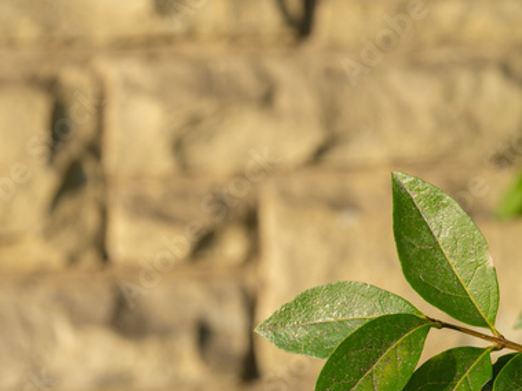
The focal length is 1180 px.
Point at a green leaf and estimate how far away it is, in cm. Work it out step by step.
Position in the image: (329, 317)
Opposite edges: (261, 335), (404, 299)
Apparent size = √((404 - 261)² + (335 - 299)²) = 147 px
Physical size ≈ 4.7 cm
Depth = focal length × physical size / apparent size = 1180 × 4.7 / 147 = 37.7 cm
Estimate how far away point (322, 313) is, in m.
0.376
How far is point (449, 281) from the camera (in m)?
0.377
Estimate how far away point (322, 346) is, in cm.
37.6
